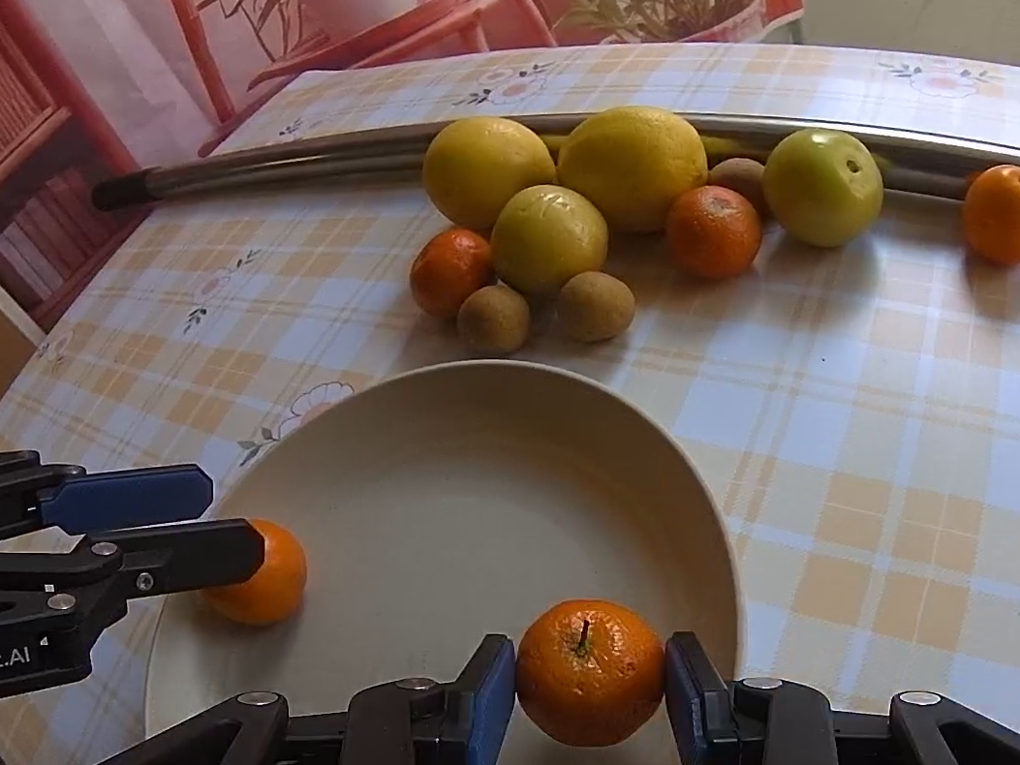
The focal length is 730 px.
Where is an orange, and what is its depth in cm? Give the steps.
Pixel: (587, 663)
Opposite edges: (590, 600), (590, 746)
Apparent span = 746 - 600 = 146 px
Physical span ≈ 2.8 cm
Distance = focal length × physical span / apparent span = 730 × 2.8 / 146 = 14.0 cm
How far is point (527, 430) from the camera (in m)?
0.240
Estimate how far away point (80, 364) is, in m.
0.396
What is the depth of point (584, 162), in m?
0.274
